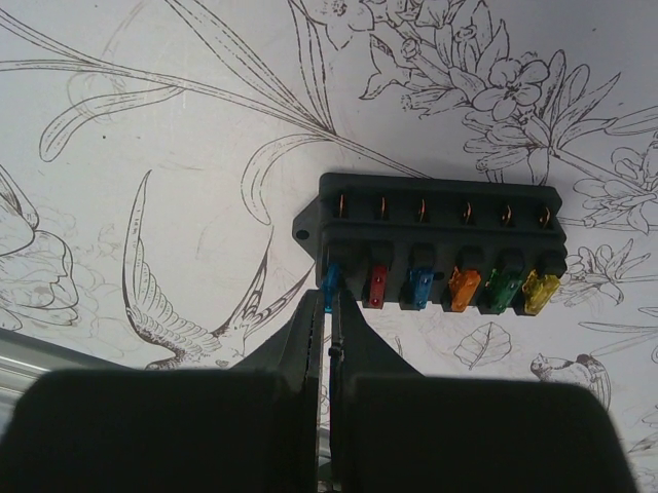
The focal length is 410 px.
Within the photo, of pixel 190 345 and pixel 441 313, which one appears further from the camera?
pixel 190 345

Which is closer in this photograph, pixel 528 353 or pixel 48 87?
pixel 48 87

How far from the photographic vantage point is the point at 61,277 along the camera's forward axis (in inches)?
7.92

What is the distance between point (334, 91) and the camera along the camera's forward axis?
134 millimetres

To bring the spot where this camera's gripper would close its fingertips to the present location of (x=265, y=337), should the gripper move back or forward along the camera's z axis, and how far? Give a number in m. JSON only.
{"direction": "forward", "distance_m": 0.086}

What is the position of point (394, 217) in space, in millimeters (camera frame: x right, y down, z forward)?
(23, -12, 149)

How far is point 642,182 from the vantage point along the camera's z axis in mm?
158

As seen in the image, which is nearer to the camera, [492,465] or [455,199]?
[492,465]

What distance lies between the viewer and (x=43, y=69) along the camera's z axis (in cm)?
13.0

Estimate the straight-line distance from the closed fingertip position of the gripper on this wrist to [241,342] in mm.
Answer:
109

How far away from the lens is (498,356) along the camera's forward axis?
0.247 meters

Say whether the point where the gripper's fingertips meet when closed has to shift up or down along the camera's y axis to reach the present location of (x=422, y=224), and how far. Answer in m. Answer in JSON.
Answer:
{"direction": "up", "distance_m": 0.027}

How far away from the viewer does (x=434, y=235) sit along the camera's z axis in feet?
0.476

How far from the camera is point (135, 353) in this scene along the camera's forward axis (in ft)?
0.820

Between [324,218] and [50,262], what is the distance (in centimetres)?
14.1

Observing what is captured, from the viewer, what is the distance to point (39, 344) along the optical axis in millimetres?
247

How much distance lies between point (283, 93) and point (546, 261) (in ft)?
0.361

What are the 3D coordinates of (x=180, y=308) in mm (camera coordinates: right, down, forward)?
(-82, 32, 217)

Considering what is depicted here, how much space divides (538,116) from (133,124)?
14.3 centimetres

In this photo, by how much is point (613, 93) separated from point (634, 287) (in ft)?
0.375

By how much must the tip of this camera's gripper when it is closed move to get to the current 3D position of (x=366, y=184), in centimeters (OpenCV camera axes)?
(1.9, -4.2, 0.4)

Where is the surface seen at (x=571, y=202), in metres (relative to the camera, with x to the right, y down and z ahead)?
(0.099, -0.019, 0.165)

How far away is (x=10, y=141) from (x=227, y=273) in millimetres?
99

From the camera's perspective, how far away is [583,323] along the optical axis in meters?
0.223

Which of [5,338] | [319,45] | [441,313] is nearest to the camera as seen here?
[319,45]

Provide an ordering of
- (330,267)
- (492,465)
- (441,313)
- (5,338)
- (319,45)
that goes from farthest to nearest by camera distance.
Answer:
(5,338) > (441,313) > (330,267) > (319,45) > (492,465)

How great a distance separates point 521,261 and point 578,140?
1.95 inches
